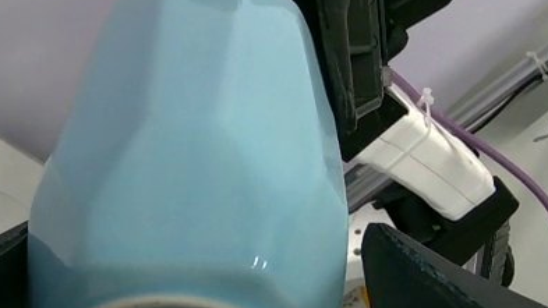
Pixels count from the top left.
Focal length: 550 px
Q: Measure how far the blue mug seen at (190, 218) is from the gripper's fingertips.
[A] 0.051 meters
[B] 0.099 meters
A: [A] 0.051 meters
